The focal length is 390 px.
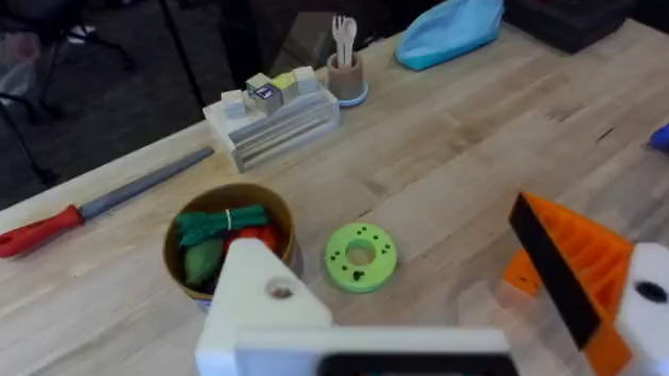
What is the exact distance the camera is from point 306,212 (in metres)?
0.538

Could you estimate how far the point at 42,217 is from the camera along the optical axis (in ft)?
1.799

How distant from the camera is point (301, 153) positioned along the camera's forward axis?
608 millimetres

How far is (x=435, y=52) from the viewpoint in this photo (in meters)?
0.709

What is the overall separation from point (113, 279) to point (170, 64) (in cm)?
212.8

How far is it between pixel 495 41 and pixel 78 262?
31.70 inches

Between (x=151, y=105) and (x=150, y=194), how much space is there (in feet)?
5.674

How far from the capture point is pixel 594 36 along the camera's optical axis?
73.5 centimetres

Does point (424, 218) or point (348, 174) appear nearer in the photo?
point (424, 218)

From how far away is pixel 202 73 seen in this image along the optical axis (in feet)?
7.313

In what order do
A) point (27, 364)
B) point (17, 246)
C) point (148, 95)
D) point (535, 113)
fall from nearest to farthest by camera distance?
1. point (27, 364)
2. point (17, 246)
3. point (535, 113)
4. point (148, 95)

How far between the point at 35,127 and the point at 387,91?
2.106 m

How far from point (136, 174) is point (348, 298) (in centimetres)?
37.9

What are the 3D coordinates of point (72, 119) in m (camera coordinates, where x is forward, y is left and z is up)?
(2.032, 1.381, 0.363)

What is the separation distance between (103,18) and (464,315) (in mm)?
3123

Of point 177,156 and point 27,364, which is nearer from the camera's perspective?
point 27,364

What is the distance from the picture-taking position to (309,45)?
1.637 meters

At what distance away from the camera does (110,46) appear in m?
2.290

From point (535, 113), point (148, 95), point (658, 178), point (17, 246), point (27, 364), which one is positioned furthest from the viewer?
point (148, 95)

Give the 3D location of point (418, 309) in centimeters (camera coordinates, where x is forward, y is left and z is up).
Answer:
(44.6, -9.6, -13.9)

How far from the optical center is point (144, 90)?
2.160 metres

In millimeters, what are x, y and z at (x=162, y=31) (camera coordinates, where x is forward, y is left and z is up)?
(2544, 1124, 1025)
